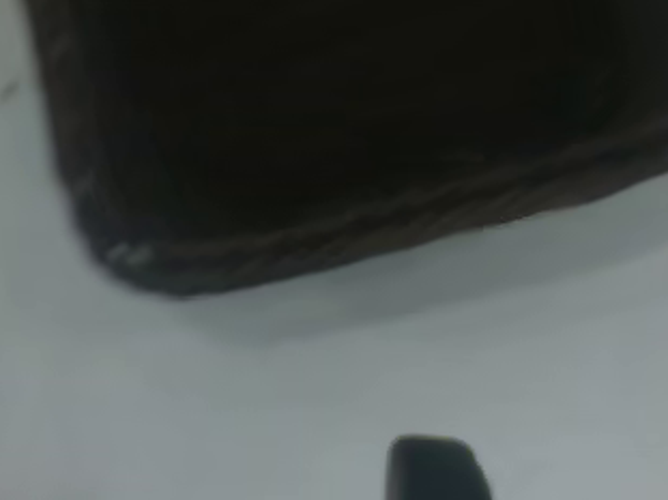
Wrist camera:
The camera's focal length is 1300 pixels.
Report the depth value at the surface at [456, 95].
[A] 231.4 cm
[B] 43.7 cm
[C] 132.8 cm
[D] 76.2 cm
[B] 43.7 cm
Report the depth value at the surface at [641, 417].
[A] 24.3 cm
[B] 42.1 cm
[B] 42.1 cm
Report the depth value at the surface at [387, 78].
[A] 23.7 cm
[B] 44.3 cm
[B] 44.3 cm
